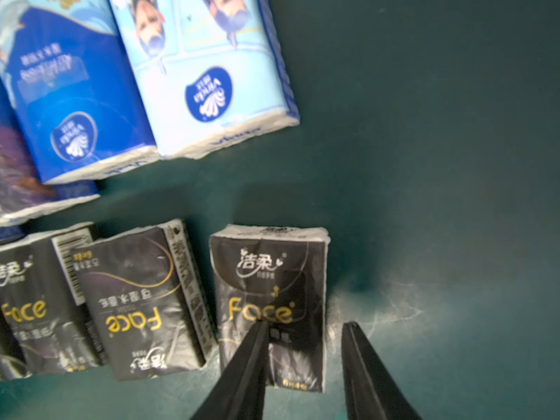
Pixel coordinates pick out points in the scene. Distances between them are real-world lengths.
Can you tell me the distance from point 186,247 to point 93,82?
69mm

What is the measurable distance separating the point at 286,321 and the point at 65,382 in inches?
6.16

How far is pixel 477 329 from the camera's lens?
0.342 ft

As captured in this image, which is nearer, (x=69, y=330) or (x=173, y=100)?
(x=173, y=100)

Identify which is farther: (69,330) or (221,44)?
(69,330)

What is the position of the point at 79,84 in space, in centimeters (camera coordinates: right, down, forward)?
(-7.4, -4.3, 9.1)

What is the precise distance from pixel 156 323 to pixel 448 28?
0.17m

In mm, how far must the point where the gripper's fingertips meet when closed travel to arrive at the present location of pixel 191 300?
51

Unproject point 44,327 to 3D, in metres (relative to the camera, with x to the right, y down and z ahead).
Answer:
(-0.107, 0.050, 0.115)

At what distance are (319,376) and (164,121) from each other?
4.27 inches

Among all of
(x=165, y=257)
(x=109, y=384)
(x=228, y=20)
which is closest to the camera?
(x=228, y=20)

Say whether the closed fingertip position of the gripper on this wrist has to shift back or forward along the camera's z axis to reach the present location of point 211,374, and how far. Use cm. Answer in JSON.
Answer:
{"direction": "forward", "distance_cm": 3.9}

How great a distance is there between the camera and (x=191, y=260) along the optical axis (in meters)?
0.12

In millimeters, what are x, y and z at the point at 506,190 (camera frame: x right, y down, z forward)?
(97, -8, 94)

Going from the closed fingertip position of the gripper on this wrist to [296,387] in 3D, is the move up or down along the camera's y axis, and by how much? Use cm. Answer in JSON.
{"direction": "down", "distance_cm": 1.8}

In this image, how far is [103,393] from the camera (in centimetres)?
14.9

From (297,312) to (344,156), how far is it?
0.212 feet

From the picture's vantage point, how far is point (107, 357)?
0.393 feet

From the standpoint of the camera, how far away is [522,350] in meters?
0.10

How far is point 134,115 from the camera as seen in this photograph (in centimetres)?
9.2

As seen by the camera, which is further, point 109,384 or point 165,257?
point 109,384

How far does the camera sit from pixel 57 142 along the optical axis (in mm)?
97

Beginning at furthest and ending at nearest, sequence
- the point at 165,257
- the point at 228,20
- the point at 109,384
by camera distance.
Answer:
the point at 109,384
the point at 165,257
the point at 228,20

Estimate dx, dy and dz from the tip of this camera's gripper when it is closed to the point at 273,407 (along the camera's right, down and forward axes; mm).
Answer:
(-10, 50, 34)

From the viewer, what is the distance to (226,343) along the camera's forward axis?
0.10 metres

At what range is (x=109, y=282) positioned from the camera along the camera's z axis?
10.8cm
